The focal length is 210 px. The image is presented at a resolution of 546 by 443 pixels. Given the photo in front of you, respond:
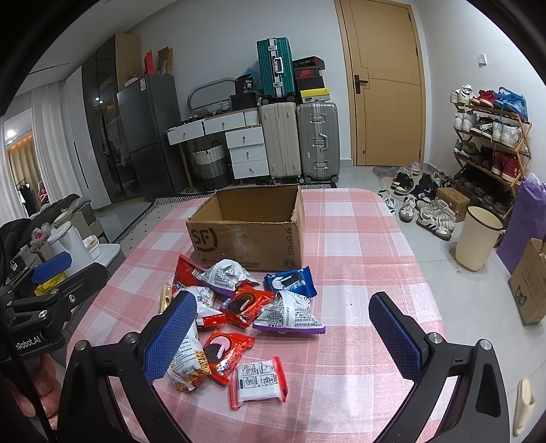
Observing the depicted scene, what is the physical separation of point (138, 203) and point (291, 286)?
3.11m

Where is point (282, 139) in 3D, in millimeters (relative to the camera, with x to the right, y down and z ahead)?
(-6, -1002, 2005)

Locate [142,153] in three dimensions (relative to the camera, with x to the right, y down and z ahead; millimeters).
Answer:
(-1846, -1091, 2139)

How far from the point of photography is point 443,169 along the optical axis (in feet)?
7.13

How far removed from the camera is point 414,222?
139.7cm

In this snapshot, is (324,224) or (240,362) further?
(324,224)

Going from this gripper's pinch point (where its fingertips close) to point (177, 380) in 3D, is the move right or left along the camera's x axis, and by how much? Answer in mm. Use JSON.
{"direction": "left", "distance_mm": 144}

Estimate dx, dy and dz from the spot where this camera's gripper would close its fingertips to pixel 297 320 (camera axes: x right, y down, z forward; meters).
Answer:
(0.019, 0.081, 0.145)

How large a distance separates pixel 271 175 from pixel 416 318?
2190 millimetres

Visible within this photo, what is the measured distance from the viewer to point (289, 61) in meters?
1.53

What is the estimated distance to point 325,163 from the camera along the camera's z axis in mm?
2107

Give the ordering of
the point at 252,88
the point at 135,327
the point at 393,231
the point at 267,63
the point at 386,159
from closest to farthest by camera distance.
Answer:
1. the point at 135,327
2. the point at 393,231
3. the point at 267,63
4. the point at 252,88
5. the point at 386,159

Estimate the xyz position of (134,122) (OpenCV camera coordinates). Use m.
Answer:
(-1.910, -1.456, 1.884)

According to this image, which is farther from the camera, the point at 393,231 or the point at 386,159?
the point at 386,159

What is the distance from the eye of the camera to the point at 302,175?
7.403 feet

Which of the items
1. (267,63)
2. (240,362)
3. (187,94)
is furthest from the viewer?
(187,94)

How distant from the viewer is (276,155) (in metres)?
2.13

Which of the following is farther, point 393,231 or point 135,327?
point 393,231

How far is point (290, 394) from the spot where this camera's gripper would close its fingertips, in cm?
20.0

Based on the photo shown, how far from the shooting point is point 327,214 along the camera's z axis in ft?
1.95

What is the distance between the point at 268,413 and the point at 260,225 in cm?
29.9

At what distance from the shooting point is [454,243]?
113.7cm

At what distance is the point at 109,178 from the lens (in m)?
2.52

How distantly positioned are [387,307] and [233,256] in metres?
0.36

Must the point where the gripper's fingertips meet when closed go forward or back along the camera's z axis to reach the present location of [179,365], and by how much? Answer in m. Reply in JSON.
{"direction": "forward", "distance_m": 0.076}

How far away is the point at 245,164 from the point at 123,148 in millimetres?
1982

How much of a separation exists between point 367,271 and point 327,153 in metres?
1.92
